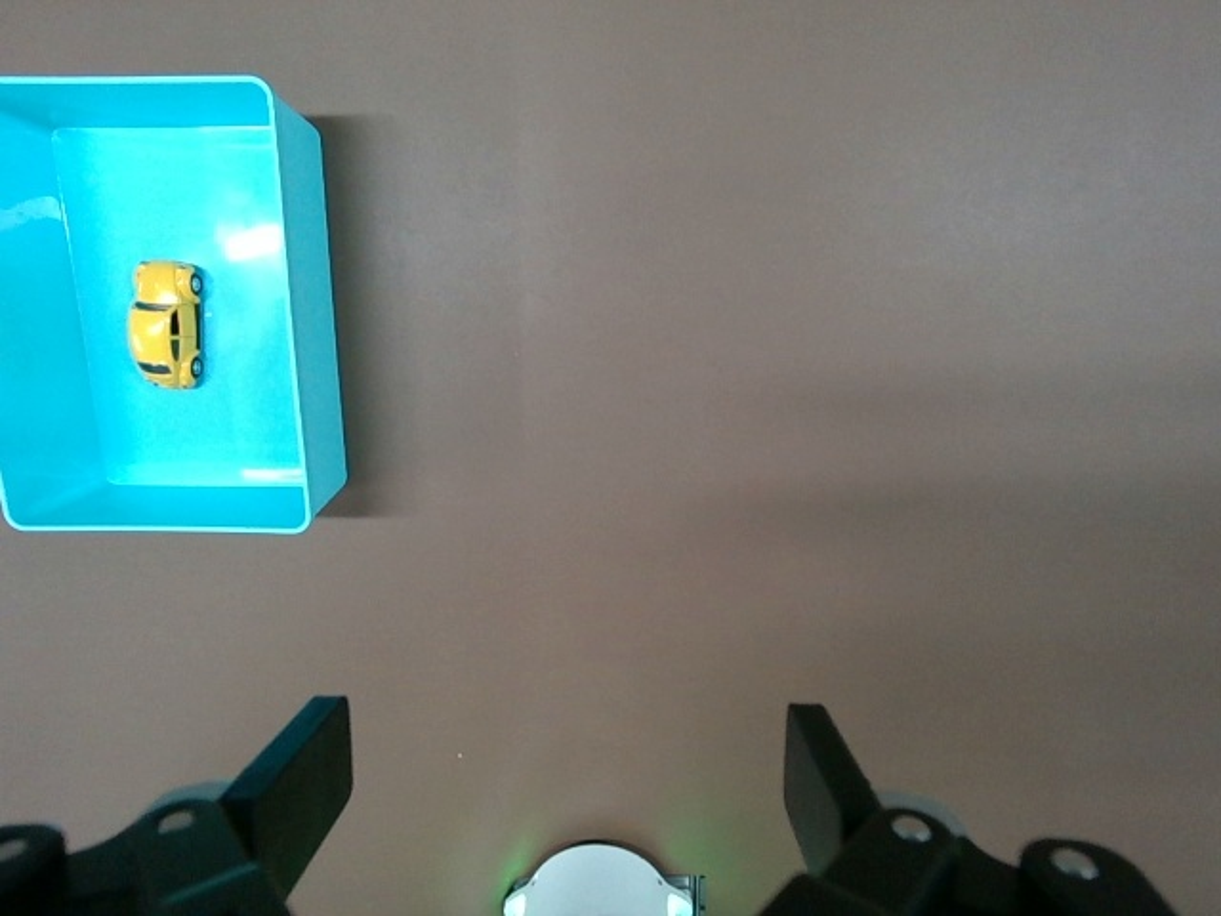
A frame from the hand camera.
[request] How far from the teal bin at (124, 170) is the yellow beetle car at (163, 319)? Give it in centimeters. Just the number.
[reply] 13.3
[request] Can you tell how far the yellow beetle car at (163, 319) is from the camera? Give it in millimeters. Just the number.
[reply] 597
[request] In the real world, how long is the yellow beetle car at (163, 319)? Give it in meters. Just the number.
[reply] 0.102
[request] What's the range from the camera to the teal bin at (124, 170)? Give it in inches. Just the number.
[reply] 24.0
